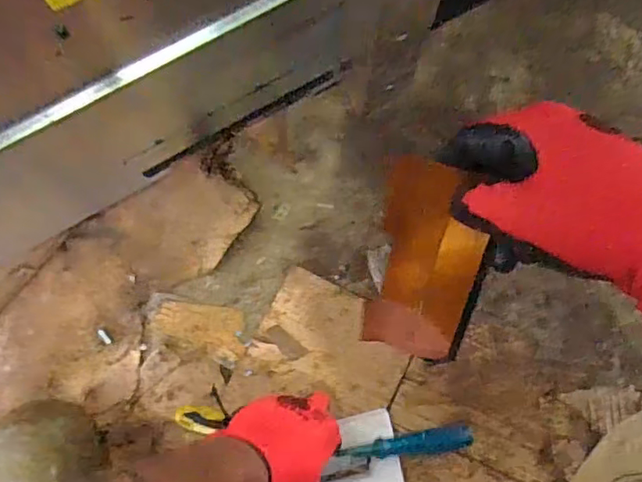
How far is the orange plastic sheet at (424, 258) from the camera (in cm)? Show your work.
Edges: (445, 165), (412, 356)
True size ~ 12.0 cm
Size in pixels = sqrt((445 - 412)**2 + (356 - 165)**2) = 194 px
Focal length ~ 540 px
Distance from the camera = focal length * true size / size in pixels = 540 * 12.0 / 194 = 33.4 cm
